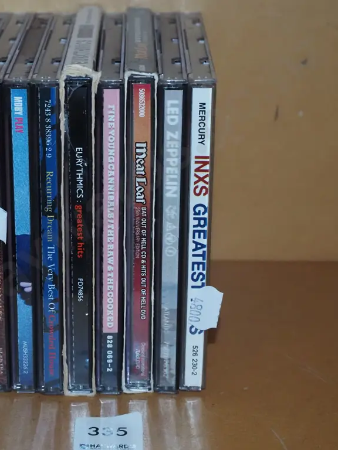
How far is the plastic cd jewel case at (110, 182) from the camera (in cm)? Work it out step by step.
Edges: (110, 14), (107, 392)
Real size: about 16.3 cm
Size in the image = sqrt((110 - 107)^2 + (392 - 14)^2) = 378 px
Focal length: about 1150 px
Depth = focal length * real size / size in the image = 1150 * 16.3 / 378 = 49.6 cm
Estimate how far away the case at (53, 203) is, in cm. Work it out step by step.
Edges: (55, 16), (46, 392)
Real size: about 16.3 cm
Size in the image = sqrt((55 - 46)^2 + (392 - 16)^2) = 376 px
Depth = focal length * real size / size in the image = 1150 * 16.3 / 376 = 49.9 cm
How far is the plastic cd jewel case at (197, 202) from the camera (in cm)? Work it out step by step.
Edges: (197, 12), (197, 389)
Real size: about 16.4 cm
Size in the image = 389 - 12 = 377 px
Depth = focal length * real size / size in the image = 1150 * 16.4 / 377 = 50.0 cm
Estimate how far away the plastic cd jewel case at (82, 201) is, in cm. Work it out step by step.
Edges: (82, 7), (72, 395)
Real size: about 16.7 cm
Size in the image = sqrt((82 - 72)^2 + (395 - 7)^2) = 388 px
Depth = focal length * real size / size in the image = 1150 * 16.7 / 388 = 49.5 cm
